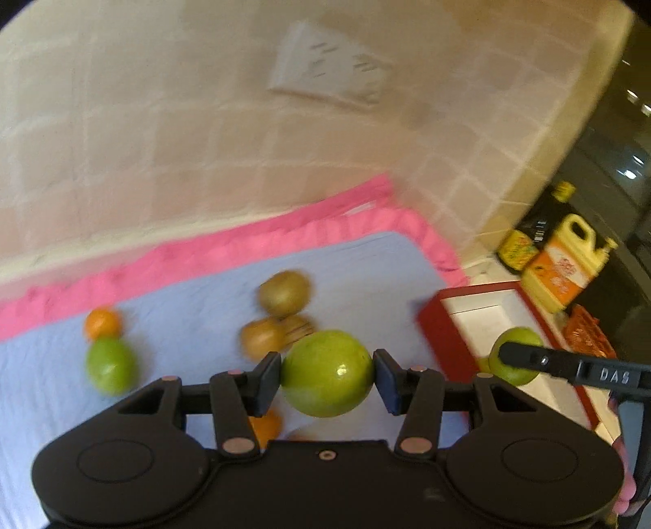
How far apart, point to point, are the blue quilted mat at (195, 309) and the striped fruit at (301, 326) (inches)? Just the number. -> 4.6
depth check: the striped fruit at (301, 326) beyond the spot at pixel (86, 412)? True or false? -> True.
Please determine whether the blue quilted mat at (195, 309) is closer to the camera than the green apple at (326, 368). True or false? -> False.
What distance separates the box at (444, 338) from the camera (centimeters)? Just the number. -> 37.5
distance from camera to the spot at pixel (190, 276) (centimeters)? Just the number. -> 33.3
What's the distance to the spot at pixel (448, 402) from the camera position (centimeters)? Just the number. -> 9.1
